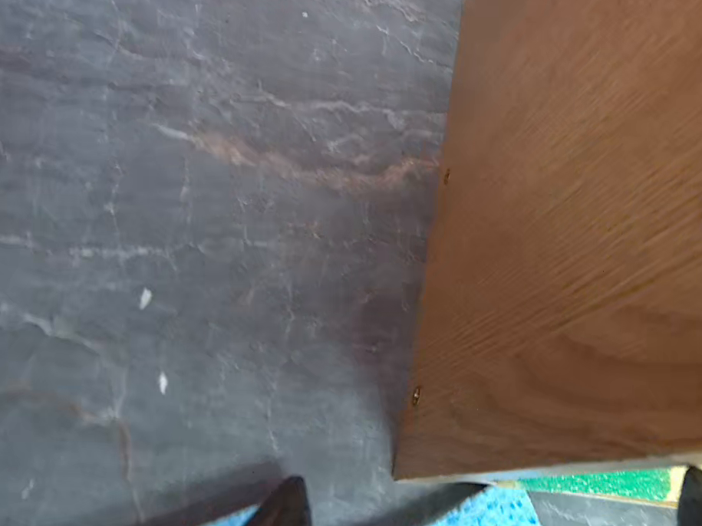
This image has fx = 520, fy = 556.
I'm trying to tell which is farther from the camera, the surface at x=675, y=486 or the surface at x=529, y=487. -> The surface at x=529, y=487.
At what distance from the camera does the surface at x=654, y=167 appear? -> 4.0 inches.
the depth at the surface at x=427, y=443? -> 7.4 inches.
